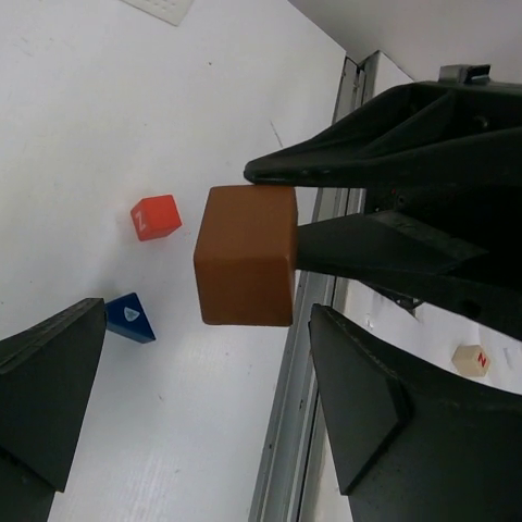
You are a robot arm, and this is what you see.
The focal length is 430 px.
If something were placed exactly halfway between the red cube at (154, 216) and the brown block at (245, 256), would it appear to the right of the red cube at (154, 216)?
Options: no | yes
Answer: yes
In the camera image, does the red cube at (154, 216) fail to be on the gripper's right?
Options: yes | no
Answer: yes
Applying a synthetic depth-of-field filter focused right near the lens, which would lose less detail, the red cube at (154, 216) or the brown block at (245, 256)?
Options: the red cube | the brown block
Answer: the brown block
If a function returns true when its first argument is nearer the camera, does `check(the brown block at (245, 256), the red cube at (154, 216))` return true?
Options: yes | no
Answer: yes
